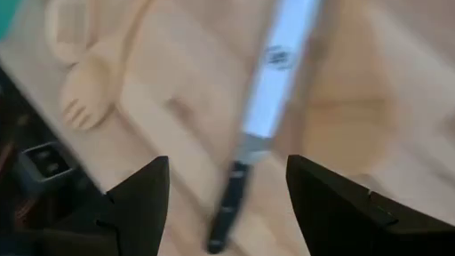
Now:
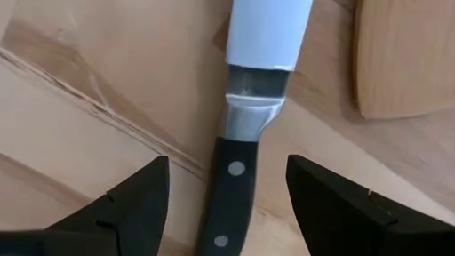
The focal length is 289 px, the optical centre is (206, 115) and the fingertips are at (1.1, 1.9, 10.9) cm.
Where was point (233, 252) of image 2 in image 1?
[231, 216]
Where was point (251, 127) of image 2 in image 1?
[247, 158]
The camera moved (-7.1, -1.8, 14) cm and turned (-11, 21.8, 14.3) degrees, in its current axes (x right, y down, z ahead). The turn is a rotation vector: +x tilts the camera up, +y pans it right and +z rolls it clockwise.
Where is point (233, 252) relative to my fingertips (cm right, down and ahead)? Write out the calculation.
In image 1: (231, 216)
Lens distortion: small
With the camera's turn undone = (231, 216) rotated by (11, -21.8, -14.3) degrees = (138, 163)
Disparity in x = 138 - 233 = -95 px
Pixels from centre = 138 - 206 = -68 px
Depth = (focal length × move right - pixels from centre × move ahead) / disparity = (289 × (-7.1) - (-68) × 14) / (-95) = (-2051.9 - (-952)) / (-95) = -1099.9 / (-95) = 11.6 cm
Right of the camera = (x - centre x) × depth / focal length = (233 - 206) × 11.6 / 289 = 1.1 cm
Down from the camera = (y - centre y) × depth / focal length = (252 - 115) × 11.6 / 289 = 5.5 cm
Offset = (right, down, depth) - fingertips = (1.1, 5.5, 11.6) - (1.1, 1.9, 10.9) = (0.0, 3.6, 0.7) cm
Between the fingers? no
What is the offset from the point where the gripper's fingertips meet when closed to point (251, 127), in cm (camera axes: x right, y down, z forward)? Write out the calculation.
In image 1: (247, 158)
Lens distortion: small
With the camera's turn undone = (247, 158) rotated by (11, -21.8, -14.3) degrees = (139, 105)
Disparity in x = 139 - 251 = -112 px
Pixels from centre = 139 - 206 = -67 px
Depth = (focal length × move right - pixels from centre × move ahead) / disparity = (289 × (-7.1) - (-67) × 14) / (-112) = (-2051.9 - (-938)) / (-112) = -1113.9 / (-112) = 9.9 cm
Right of the camera = (x - centre x) × depth / focal length = (251 - 206) × 9.9 / 289 = 1.5 cm
Down from the camera = (y - centre y) × depth / focal length = (127 - 115) × 9.9 / 289 = 0.4 cm
Offset = (right, down, depth) - fingertips = (1.5, 0.4, 9.9) - (1.1, 1.9, 10.9) = (0.4, -1.5, -1.0) cm
Between the fingers? maybe
